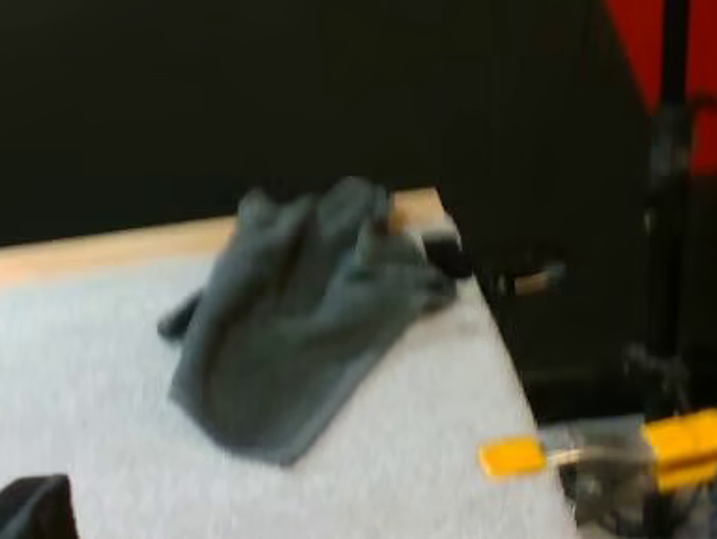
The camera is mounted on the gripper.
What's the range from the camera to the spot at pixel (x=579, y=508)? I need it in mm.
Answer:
664mm
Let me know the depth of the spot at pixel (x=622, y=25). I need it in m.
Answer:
1.401m
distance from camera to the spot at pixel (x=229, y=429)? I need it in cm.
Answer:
68.2cm
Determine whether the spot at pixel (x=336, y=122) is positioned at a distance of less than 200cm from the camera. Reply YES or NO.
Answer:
YES
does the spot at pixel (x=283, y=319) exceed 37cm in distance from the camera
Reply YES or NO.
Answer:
YES
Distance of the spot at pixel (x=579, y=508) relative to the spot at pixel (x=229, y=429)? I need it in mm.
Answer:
211mm
